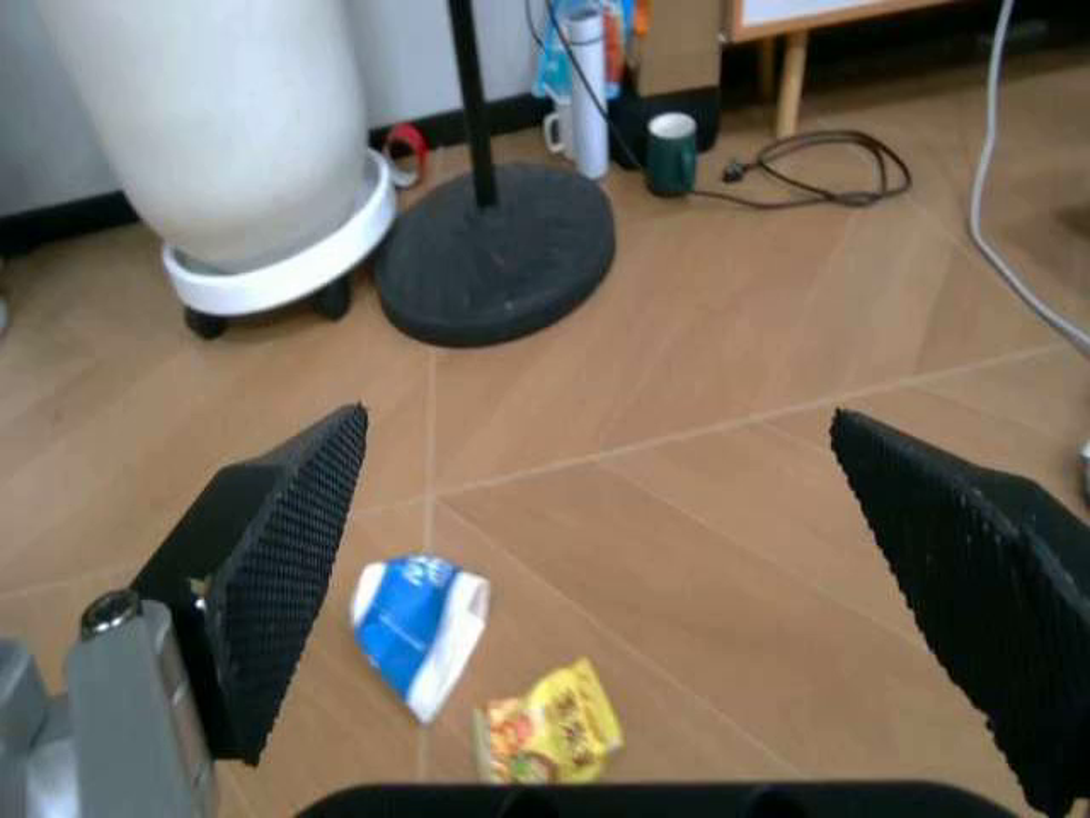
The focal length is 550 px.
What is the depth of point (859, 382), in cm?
66.1
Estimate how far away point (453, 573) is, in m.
0.507
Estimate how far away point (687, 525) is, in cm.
56.9
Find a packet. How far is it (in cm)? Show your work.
Position in the image: (414, 629)
Opposite edges: (353, 600), (468, 658)
Span in the image = √((468 − 353)² + (658 − 600)²) = 129 px
Physical span ≈ 11.3 cm
Distance from the camera = focal length × physical span / span in the image = 550 × 11.3 / 129 = 48.2 cm
